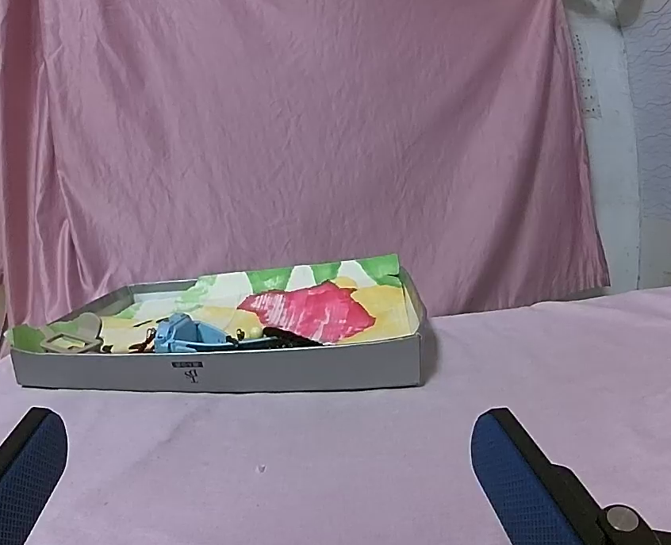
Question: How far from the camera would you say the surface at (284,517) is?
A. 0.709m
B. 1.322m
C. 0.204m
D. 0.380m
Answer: C. 0.204m

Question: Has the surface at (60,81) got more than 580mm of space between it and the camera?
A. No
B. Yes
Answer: B. Yes

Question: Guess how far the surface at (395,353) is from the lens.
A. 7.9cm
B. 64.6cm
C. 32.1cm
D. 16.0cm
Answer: C. 32.1cm

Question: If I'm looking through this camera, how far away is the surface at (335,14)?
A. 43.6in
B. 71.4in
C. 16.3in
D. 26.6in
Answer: A. 43.6in

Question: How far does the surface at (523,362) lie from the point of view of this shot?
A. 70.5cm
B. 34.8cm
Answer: B. 34.8cm

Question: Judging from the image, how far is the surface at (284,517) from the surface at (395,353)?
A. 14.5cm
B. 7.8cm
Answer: A. 14.5cm

